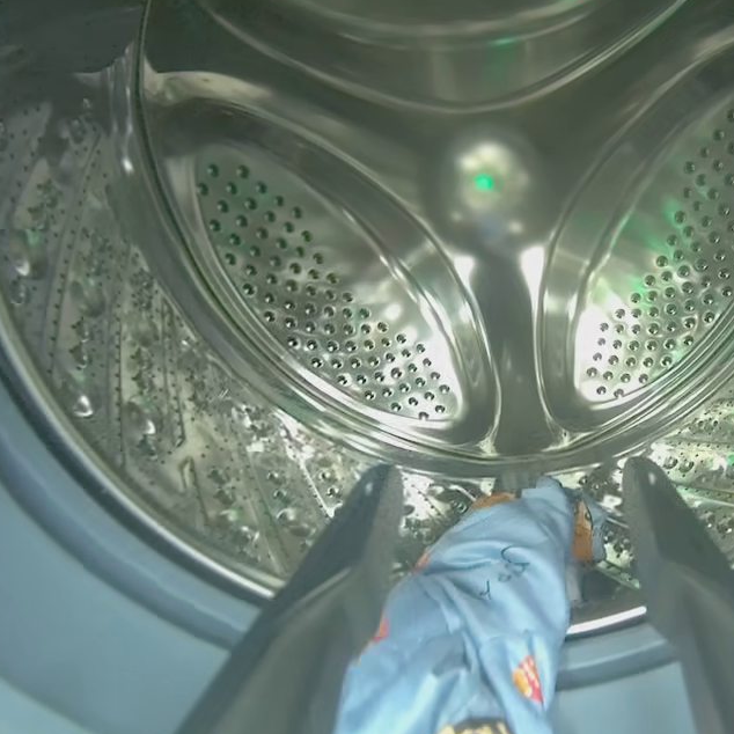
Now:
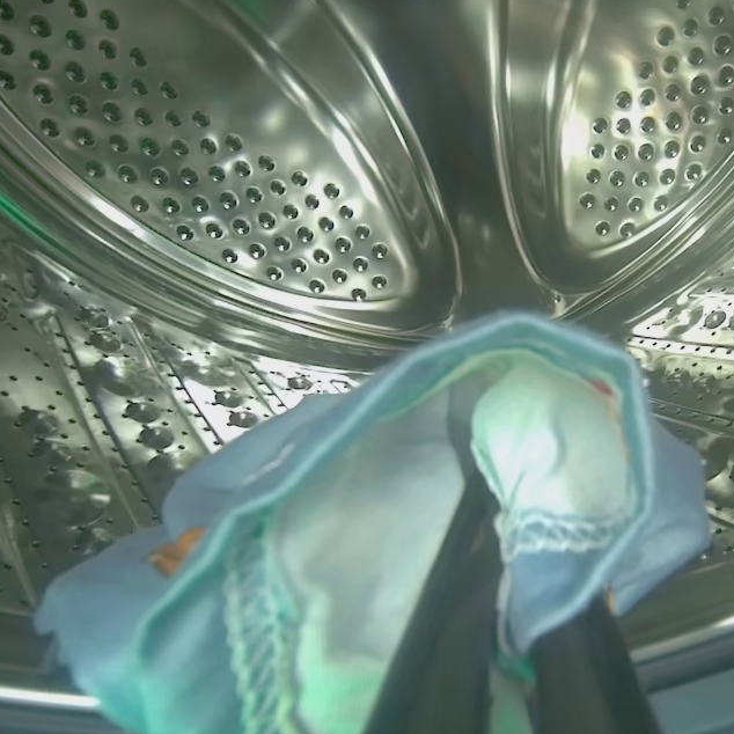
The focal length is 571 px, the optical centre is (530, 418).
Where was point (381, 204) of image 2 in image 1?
[451, 358]
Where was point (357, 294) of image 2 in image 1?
[422, 415]
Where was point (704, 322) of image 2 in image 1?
[663, 463]
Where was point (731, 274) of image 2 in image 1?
[685, 433]
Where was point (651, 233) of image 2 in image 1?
[633, 398]
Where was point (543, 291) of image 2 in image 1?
[554, 428]
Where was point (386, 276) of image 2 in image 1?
[445, 405]
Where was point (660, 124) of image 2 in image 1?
[645, 329]
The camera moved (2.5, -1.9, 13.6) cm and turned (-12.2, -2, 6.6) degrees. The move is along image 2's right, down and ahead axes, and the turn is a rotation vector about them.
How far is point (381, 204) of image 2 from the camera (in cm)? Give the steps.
Match in image 1: (451, 358)
Lens distortion: small
Without the rotation = (451, 358) rotated by (12.2, 2, -6.6) degrees = (454, 240)
Parallax in x = 454 - 381 = 73 px
Pixels from centre = 454 - 530 = -76 px
Depth = (focal length · move right - pixels from centre · move ahead) / parallax = (571 · 2.5 - (-76) · 13.6) / 73 = (1427.5 - (-1033.6)) / 73 = 2461.1 / 73 = 33.7 cm
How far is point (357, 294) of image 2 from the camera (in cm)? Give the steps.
Match in image 1: (422, 415)
Lens distortion: small
Without the rotation = (422, 415) rotated by (12.2, 2, -6.6) degrees = (434, 304)
Parallax in x = 434 - 357 = 77 px
Pixels from centre = 434 - 530 = -96 px
Depth = (focal length · move right - pixels from centre · move ahead) / parallax = (571 · 2.5 - (-96) · 13.6) / 77 = (1427.5 - (-1305.6)) / 77 = 2733.1 / 77 = 35.5 cm
